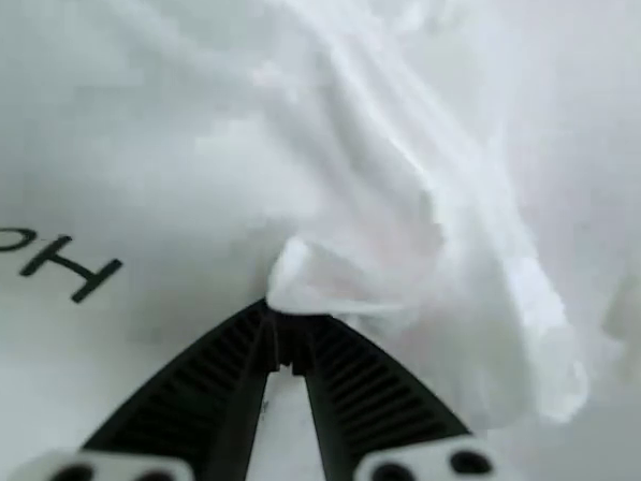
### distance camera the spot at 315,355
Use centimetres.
Roughly 10.6 cm.

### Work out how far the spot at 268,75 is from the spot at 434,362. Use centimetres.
It's about 9.8 cm.

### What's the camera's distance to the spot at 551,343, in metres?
Estimated at 0.149 m.

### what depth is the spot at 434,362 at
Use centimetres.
About 15.2 cm from the camera.

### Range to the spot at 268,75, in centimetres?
It's 12.0 cm away.

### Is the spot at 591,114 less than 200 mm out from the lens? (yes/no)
yes

